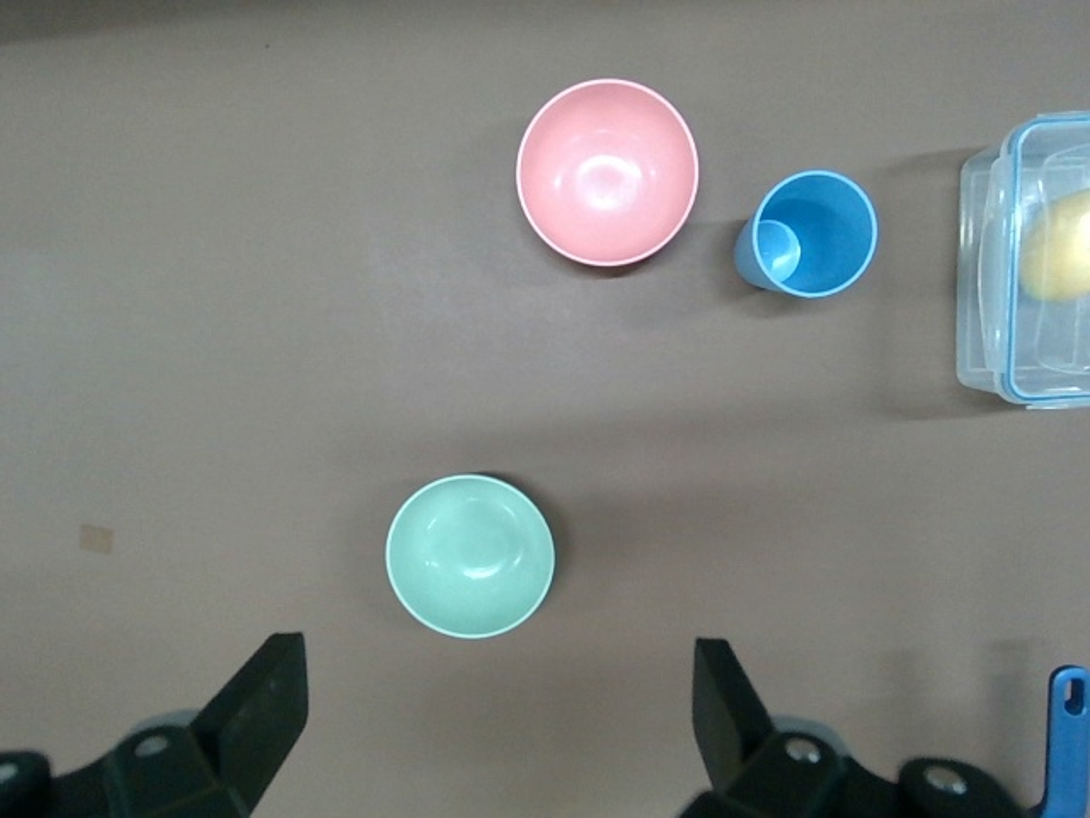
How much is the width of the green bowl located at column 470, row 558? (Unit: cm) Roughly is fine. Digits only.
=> 14
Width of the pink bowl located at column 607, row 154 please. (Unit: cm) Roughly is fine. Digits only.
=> 14
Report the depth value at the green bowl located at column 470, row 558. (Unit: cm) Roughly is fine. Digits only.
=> 58
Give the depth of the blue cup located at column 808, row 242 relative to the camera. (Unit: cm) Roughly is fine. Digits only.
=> 52
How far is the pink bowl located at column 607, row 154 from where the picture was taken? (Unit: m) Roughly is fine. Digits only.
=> 0.53
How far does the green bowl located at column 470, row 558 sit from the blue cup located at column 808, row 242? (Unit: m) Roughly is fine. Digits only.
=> 0.38
